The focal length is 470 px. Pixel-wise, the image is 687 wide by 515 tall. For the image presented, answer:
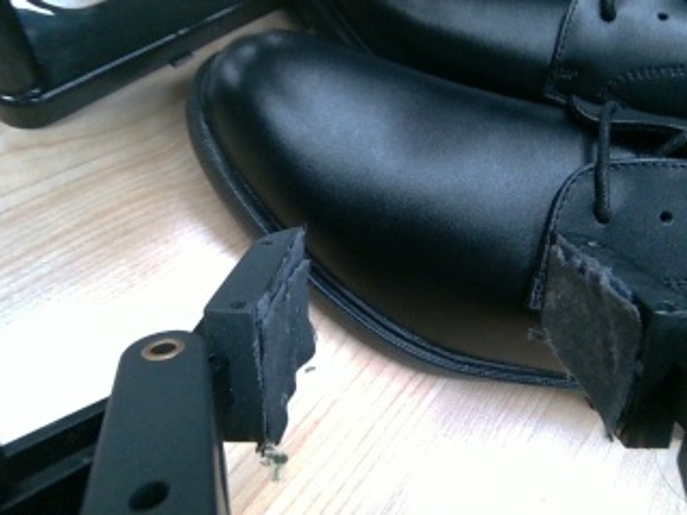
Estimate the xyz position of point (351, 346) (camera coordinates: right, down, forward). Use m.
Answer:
(0.003, 0.034, 0.179)

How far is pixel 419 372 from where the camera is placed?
0.599 ft

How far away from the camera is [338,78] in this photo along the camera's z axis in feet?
0.523

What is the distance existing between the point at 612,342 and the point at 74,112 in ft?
0.640

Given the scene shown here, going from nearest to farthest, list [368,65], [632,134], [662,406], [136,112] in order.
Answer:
1. [662,406]
2. [632,134]
3. [368,65]
4. [136,112]

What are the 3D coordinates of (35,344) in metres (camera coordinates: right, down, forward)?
(-0.096, 0.027, 0.153)

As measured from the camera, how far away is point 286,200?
16.1 centimetres

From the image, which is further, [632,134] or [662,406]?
[632,134]

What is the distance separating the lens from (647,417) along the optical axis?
7.3 cm

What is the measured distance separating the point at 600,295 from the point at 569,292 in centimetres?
1.1

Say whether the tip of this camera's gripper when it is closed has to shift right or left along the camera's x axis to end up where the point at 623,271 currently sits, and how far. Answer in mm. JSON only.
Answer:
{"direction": "right", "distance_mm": 32}

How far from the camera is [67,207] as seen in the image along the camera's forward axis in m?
0.171

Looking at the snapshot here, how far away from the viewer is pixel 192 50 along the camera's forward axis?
20.7 centimetres

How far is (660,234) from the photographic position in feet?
0.425

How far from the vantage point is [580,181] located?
0.139 meters

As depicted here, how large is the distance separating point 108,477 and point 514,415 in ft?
0.561

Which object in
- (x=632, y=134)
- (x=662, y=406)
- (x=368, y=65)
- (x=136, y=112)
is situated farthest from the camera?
(x=136, y=112)

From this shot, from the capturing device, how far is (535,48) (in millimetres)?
172

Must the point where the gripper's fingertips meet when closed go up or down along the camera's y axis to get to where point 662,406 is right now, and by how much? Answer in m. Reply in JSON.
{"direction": "down", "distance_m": 0.023}

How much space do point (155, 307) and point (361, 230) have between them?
7.6cm

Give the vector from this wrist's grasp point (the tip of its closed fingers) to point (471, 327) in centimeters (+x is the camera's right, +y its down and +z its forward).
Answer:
(2.6, 2.2, 5.0)

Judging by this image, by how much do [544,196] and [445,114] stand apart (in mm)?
43

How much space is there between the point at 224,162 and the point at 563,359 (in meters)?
0.128

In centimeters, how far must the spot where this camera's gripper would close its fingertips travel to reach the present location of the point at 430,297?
5.0

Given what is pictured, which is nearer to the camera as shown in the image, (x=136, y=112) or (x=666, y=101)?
(x=666, y=101)

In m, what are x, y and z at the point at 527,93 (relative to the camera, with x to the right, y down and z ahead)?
(0.073, -0.065, 0.179)

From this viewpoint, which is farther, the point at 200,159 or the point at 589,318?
the point at 200,159
